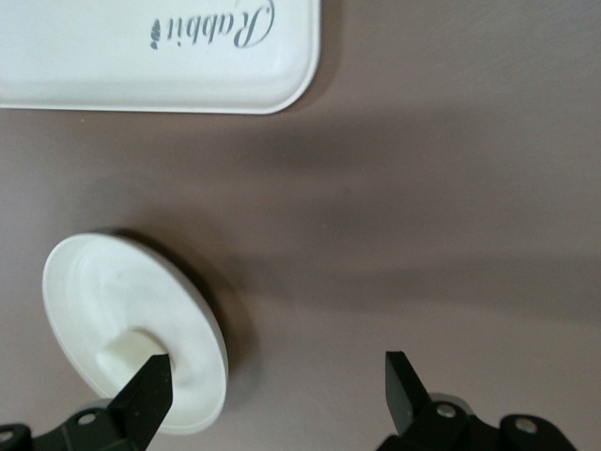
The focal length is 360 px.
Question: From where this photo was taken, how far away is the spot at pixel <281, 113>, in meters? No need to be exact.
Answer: 0.21m.

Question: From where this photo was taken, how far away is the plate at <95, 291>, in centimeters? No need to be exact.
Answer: 31cm.

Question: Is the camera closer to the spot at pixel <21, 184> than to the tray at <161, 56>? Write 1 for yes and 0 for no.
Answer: 0

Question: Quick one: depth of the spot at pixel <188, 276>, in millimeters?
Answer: 281mm.

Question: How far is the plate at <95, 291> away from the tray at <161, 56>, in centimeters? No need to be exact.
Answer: 21cm.

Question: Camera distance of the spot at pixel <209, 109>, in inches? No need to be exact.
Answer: 9in.

